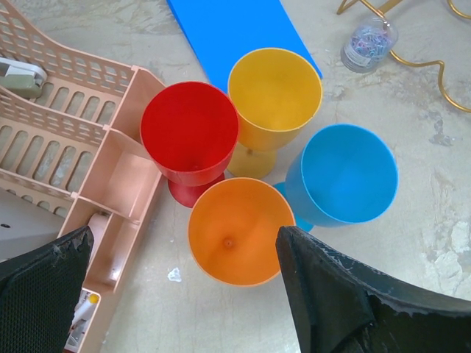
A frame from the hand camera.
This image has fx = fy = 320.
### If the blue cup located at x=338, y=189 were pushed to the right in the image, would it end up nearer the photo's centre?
no

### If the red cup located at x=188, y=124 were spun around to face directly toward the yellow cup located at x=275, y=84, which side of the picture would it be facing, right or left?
right

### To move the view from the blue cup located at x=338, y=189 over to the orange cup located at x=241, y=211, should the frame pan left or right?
left

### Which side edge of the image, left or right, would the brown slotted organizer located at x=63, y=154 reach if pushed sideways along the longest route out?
right

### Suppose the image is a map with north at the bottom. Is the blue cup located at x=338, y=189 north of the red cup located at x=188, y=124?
yes

